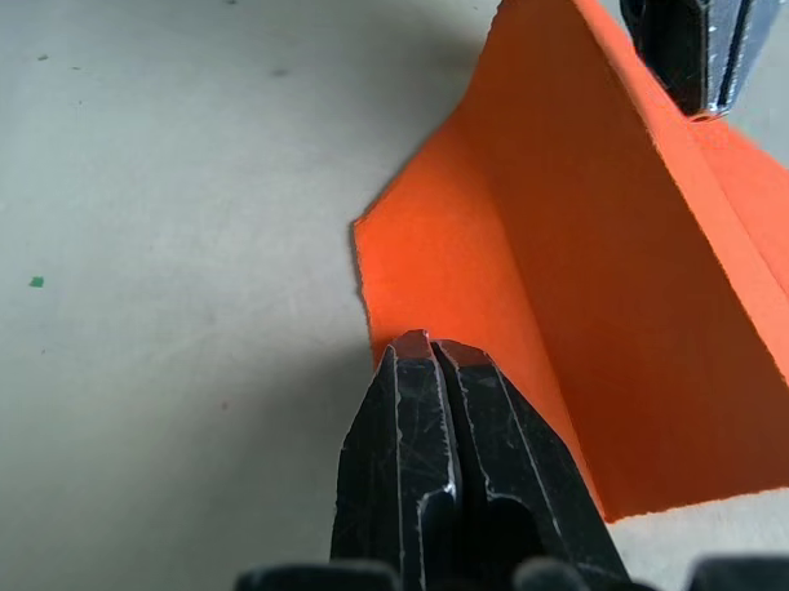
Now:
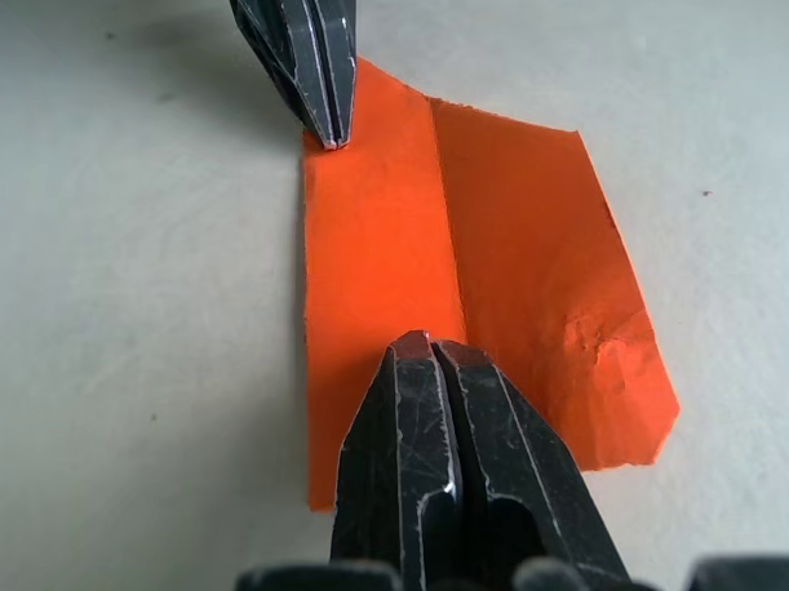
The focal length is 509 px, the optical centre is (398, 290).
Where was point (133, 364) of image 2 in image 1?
[208, 341]
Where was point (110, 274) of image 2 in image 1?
[196, 242]
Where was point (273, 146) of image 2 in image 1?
[377, 143]
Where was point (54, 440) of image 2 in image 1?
[117, 405]
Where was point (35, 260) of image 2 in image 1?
[122, 214]
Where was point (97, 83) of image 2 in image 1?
[208, 48]
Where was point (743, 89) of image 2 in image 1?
out of view
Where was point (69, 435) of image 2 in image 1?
[133, 403]
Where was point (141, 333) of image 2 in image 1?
[220, 310]
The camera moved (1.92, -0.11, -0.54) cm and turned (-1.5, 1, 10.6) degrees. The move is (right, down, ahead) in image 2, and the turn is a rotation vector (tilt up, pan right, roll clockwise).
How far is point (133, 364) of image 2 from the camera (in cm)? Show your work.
In image 1: (208, 341)
Lens distortion: small
With the camera's turn undone = (208, 341) rotated by (1.5, -1, -10.6) degrees = (210, 363)
Shift in x = 210 − 133 = 77 px
Pixels from centre = 210 − 398 = -188 px
Depth = (focal length × move right − pixels from centre × move ahead) ÷ shift = (509 × 1.92 − (-188) × (-0.54)) ÷ 77 = (977.28 − 101.52) ÷ 77 = 875.76 ÷ 77 = 11.4 cm
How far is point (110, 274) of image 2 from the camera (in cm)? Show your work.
In image 1: (196, 242)
Lens distortion: small
With the camera's turn undone = (196, 242) rotated by (1.5, -1, -10.6) degrees = (179, 267)
Shift in x = 179 − 110 = 69 px
Pixels from centre = 179 − 398 = -219 px
Depth = (focal length × move right − pixels from centre × move ahead) ÷ shift = (509 × 1.92 − (-219) × (-0.54)) ÷ 69 = (977.28 − 118.26) ÷ 69 = 859.02 ÷ 69 = 12.4 cm
